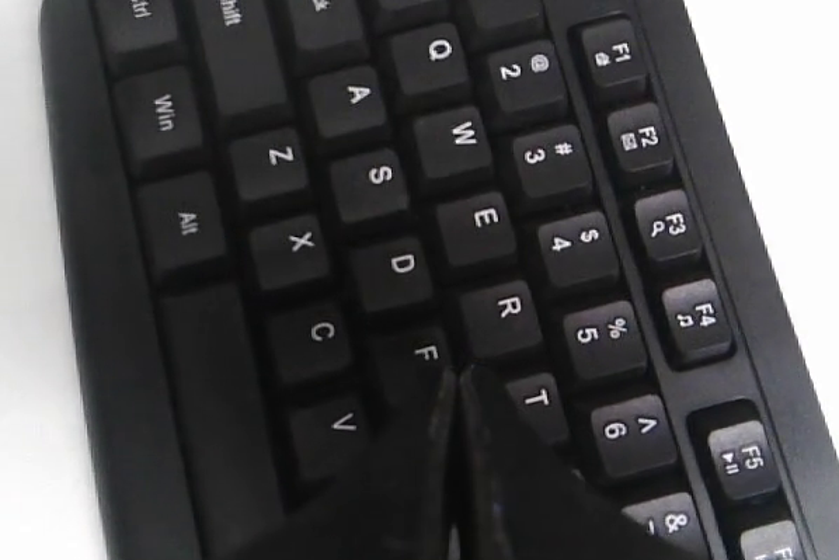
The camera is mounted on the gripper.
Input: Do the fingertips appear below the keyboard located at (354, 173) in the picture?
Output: yes
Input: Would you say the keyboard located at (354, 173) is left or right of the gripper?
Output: left
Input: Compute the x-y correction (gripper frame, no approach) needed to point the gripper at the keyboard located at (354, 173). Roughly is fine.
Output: 2 centimeters to the left, then 4 centimeters up
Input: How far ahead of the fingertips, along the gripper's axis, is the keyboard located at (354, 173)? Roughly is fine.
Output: approx. 4 centimeters
